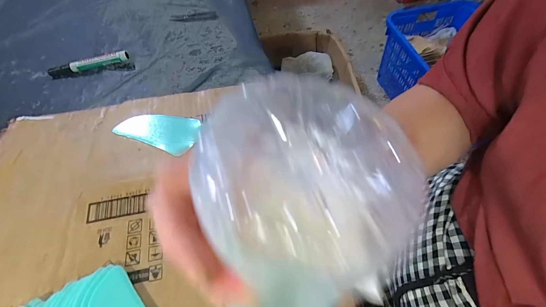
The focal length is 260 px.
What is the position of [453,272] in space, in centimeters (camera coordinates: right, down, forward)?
(18.6, 12.3, 26.8)

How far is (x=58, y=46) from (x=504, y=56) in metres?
0.712

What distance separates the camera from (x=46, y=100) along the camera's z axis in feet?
1.433

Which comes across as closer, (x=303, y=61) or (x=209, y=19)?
(x=209, y=19)

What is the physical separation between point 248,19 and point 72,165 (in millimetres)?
427

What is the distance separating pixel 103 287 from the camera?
0.251 metres

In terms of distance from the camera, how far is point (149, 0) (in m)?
0.612

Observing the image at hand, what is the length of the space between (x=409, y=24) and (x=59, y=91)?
4.321 ft

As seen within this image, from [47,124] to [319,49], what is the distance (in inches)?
39.83

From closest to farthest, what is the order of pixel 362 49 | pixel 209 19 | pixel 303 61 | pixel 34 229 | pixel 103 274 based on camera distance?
pixel 103 274 → pixel 34 229 → pixel 209 19 → pixel 303 61 → pixel 362 49

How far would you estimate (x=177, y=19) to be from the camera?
548 millimetres

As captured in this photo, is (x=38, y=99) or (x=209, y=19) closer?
(x=38, y=99)

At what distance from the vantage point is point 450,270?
0.272 meters

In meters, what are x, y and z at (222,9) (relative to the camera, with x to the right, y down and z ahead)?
(-0.107, -0.304, 0.549)

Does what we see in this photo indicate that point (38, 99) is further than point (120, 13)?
No

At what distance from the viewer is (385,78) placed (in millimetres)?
1280

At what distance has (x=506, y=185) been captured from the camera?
0.611 ft

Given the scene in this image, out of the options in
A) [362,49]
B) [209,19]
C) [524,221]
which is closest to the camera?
[524,221]

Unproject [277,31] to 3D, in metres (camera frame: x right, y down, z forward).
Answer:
(0.026, -0.776, 1.651)

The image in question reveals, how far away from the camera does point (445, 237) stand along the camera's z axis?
29.1cm

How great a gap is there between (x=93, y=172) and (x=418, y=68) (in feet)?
4.194

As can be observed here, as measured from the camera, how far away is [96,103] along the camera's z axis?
0.425 m

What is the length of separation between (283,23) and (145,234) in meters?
1.661
